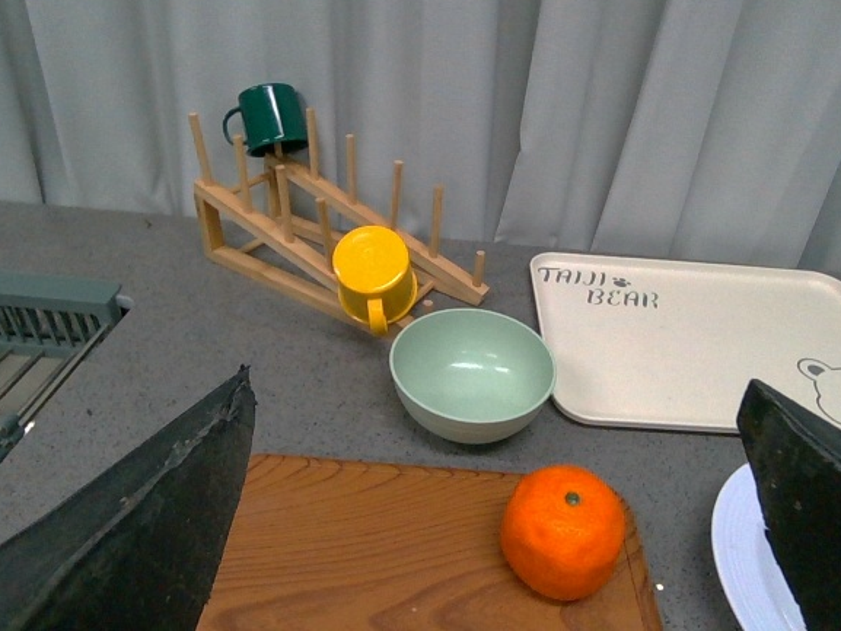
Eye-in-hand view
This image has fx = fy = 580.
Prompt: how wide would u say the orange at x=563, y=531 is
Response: about 70 millimetres

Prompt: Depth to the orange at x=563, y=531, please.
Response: about 329 millimetres

